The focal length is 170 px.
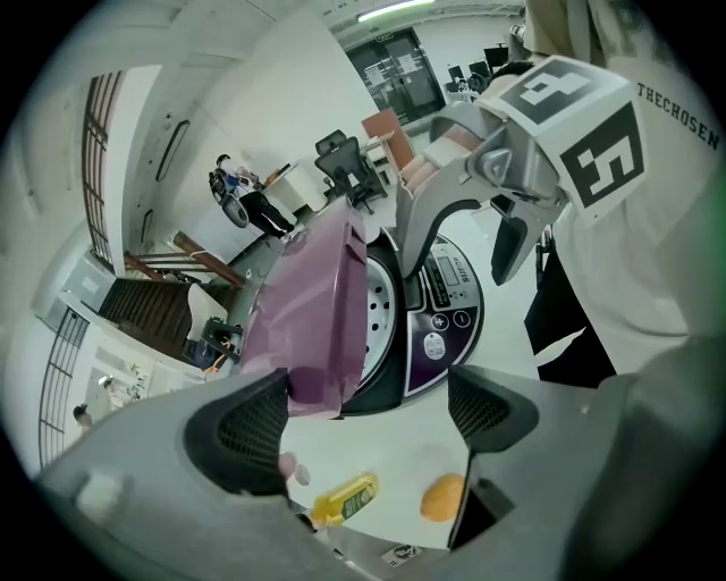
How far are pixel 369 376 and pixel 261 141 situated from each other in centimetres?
309.6

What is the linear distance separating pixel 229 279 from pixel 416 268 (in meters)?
3.079

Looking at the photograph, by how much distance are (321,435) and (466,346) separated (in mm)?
407

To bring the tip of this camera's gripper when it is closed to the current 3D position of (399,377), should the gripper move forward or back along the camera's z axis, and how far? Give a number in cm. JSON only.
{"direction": "forward", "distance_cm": 4.0}

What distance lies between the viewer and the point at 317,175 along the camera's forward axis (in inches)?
92.46

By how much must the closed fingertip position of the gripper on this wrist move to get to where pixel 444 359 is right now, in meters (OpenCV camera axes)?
(0.055, 0.007, 0.016)

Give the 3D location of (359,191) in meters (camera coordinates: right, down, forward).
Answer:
(-0.092, -1.209, 2.032)

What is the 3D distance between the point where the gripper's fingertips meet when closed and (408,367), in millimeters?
36

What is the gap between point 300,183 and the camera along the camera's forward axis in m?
2.142

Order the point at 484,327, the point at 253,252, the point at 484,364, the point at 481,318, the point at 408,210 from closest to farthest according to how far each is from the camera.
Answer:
the point at 408,210, the point at 481,318, the point at 484,364, the point at 484,327, the point at 253,252

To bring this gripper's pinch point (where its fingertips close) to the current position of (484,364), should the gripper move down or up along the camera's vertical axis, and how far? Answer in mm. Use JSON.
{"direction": "down", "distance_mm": 93}

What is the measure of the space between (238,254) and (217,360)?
3589 millimetres

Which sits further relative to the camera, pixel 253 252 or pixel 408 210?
pixel 253 252

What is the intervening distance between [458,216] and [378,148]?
1.956 metres

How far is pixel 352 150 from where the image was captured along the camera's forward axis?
1.576 metres

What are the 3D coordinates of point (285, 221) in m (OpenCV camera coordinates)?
(-1.181, -0.929, 2.281)

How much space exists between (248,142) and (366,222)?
7.107ft

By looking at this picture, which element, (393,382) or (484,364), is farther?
(484,364)

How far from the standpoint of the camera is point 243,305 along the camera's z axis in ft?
7.138

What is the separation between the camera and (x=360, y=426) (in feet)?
0.985

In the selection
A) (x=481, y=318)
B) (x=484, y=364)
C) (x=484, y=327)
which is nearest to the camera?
(x=481, y=318)

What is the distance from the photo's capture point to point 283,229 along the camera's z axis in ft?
7.609

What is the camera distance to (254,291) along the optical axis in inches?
87.65

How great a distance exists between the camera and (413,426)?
0.855ft

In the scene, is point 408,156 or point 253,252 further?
point 253,252

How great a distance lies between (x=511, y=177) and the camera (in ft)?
0.241

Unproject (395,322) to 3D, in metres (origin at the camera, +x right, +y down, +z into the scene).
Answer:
(0.032, 0.041, 0.182)
